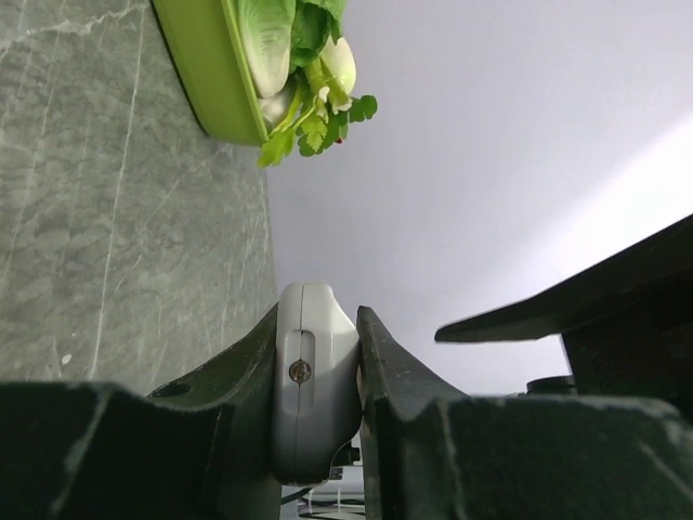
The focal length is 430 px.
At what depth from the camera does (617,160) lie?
28.99 inches

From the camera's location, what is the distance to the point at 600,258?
75.5 centimetres

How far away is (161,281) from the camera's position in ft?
1.228

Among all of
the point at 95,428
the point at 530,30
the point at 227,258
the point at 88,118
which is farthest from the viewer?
the point at 530,30

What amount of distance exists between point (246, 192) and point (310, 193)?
17.6cm

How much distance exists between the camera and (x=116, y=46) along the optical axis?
32.9cm

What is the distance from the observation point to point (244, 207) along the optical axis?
61.6cm

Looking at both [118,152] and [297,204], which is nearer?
[118,152]

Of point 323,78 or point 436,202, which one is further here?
point 436,202

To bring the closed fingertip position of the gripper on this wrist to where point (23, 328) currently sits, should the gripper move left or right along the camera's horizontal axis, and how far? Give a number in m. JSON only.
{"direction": "left", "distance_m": 0.169}

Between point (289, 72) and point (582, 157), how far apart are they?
1.795 ft

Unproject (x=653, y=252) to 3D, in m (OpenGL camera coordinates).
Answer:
(0.120, 0.004, -0.164)

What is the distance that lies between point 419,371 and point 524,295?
0.752 metres

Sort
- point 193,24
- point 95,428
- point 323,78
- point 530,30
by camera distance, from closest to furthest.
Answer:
point 95,428 → point 193,24 → point 323,78 → point 530,30

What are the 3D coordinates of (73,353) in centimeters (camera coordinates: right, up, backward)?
(-17.0, -5.7, -26.2)

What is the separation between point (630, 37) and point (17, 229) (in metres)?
0.903

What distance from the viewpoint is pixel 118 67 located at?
0.330 metres

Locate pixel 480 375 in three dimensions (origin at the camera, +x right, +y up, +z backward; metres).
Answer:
(0.254, -0.212, -0.796)

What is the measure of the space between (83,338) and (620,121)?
847mm

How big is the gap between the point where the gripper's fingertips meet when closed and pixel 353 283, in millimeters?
646

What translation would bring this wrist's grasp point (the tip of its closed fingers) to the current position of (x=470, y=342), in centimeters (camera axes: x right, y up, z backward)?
(6.3, -1.9, -4.3)

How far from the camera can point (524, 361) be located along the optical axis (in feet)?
2.583

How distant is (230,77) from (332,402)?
0.387 meters

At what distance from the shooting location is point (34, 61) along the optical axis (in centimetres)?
24.8

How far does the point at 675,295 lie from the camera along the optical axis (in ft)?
0.558

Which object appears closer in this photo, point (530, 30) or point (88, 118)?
point (88, 118)

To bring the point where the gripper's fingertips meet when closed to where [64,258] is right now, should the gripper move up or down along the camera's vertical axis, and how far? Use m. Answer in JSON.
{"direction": "up", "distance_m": 0.020}
